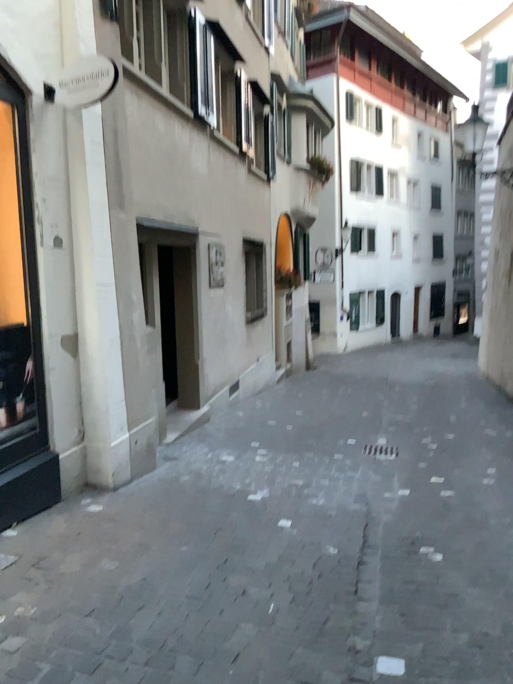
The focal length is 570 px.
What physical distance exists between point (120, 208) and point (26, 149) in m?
0.89

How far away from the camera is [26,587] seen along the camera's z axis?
8.44 feet

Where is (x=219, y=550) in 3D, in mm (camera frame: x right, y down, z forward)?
(-199, 1183, 3105)

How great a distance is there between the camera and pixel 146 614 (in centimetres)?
239

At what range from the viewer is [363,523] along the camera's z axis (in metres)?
3.62

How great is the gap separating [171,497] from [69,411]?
93cm

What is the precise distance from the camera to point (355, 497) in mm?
4152

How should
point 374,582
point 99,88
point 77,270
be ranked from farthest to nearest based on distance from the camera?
point 77,270 > point 99,88 > point 374,582

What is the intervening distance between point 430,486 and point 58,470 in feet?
8.98

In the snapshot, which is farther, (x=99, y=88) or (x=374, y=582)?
(x=99, y=88)

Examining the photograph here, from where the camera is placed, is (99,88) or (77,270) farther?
(77,270)

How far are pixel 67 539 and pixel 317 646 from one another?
1581mm

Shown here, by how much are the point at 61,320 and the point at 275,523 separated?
1.96 metres

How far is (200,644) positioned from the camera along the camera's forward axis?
2207 mm

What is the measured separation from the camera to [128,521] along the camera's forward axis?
348 cm

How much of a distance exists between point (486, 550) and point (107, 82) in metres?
3.51

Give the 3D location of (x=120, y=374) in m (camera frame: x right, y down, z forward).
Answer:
(-1.00, 0.29, 4.18)

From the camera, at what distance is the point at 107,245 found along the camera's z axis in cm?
404

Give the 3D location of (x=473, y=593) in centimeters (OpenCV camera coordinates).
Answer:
(103, 123, 269)

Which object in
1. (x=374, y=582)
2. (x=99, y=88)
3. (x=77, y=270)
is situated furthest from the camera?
(x=77, y=270)

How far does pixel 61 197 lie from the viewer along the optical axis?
3852 mm

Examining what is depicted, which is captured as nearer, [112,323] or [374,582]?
[374,582]

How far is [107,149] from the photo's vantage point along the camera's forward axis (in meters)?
4.08
